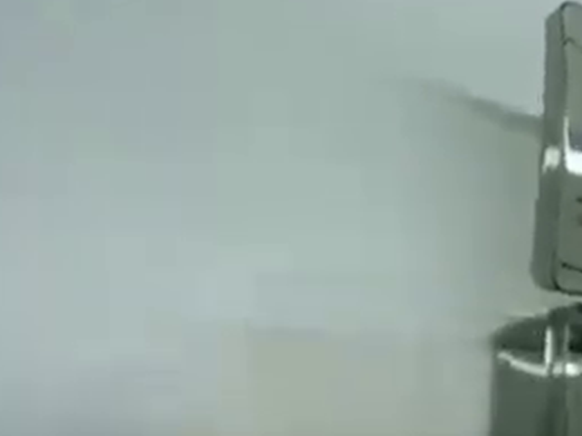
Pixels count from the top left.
<question>which is deeper the spot at (518, 162) or the white table located at (57, 137)</question>
<answer>spot at (518, 162)</answer>
<question>Guess how far the spot at (160, 352) is from the lens. (Unit: centimetres) Number only.</question>
<answer>15.6</answer>
<question>Depth estimate for the spot at (446, 378), please. (Unit: centimetres) Number only.</question>
<answer>17.0</answer>
<question>When you look at this picture and think about how far things are from the camera, which would you say is nearer, the spot at (430, 372) or the spot at (294, 41)?</question>
<answer>spot at (430, 372)</answer>
<question>Give me the direct distance from the white table located at (57, 137) to the spot at (518, 162). (Unit: centimetres) Number only.</question>
<answer>20.9</answer>
<question>Now find how far the spot at (446, 378) is from the spot at (430, 372). (Unit: centimetres) Number only.</question>
<answer>0.7</answer>
<question>What's the depth to the spot at (231, 50)? (Unit: centimetres) Number only.</question>
<answer>20.5</answer>
